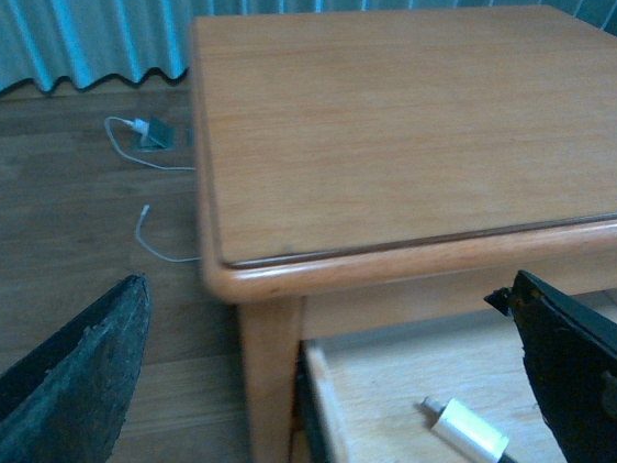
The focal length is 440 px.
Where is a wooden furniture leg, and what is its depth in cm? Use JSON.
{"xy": [270, 324], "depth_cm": 28.0}
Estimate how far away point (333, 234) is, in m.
0.25
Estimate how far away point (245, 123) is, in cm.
34.4
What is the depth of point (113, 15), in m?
1.33
